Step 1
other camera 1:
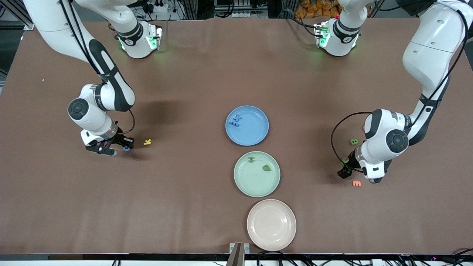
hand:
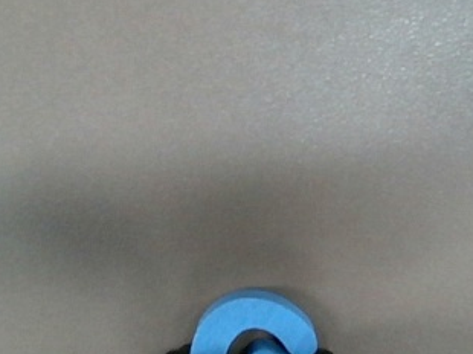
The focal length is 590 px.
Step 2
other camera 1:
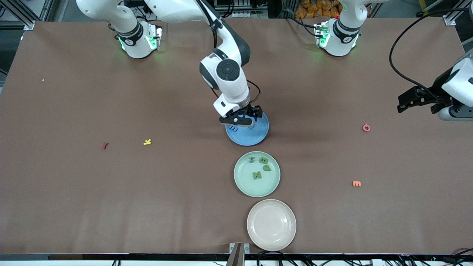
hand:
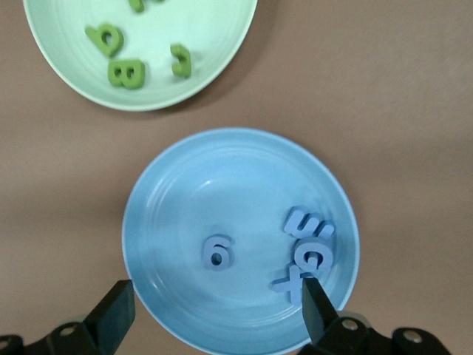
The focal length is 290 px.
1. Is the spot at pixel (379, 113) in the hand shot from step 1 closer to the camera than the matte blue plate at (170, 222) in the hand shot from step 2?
yes
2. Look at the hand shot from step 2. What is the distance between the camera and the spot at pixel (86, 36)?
roughly 25.2 centimeters
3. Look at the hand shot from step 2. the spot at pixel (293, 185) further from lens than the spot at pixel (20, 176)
no
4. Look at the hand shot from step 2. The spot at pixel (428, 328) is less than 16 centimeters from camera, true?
no
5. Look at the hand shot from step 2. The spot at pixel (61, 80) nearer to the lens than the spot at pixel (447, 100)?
no
